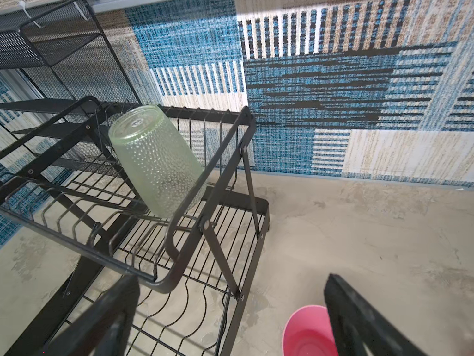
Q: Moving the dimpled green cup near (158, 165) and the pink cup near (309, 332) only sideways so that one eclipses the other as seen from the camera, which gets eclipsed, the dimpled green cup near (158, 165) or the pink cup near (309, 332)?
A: The pink cup
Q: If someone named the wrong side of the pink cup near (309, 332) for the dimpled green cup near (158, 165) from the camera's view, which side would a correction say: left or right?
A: Left
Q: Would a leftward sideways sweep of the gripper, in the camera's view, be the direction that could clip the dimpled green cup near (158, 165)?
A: Yes
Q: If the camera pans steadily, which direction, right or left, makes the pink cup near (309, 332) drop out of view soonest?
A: Left
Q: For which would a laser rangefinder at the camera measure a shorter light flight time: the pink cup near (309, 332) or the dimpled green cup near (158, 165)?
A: The dimpled green cup
